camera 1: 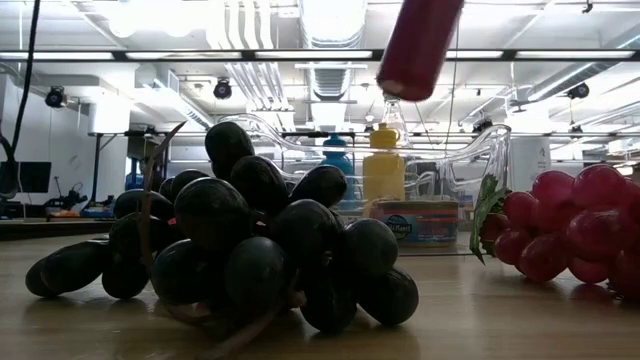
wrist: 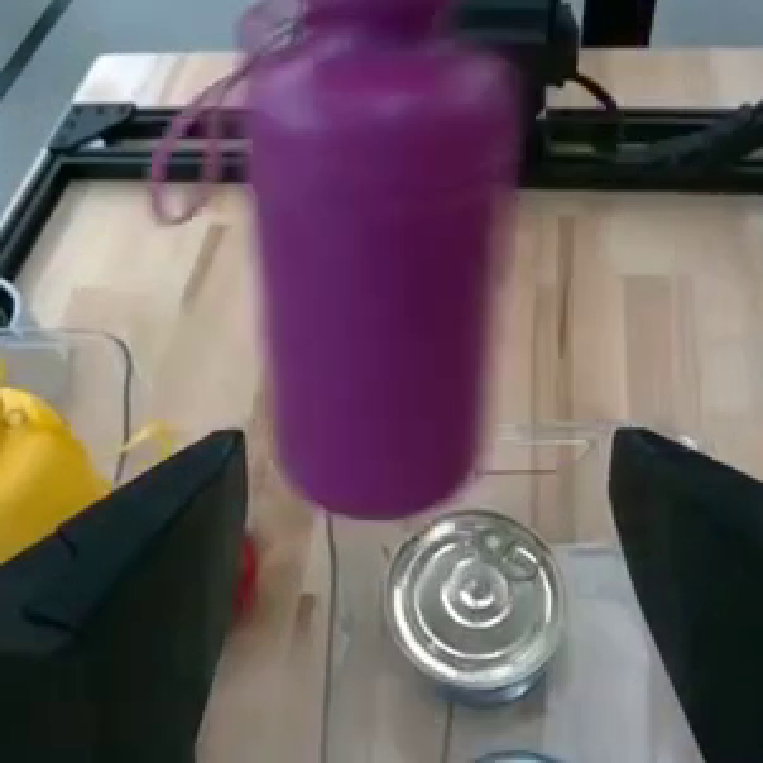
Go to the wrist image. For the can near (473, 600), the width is 8.3 centimeters.
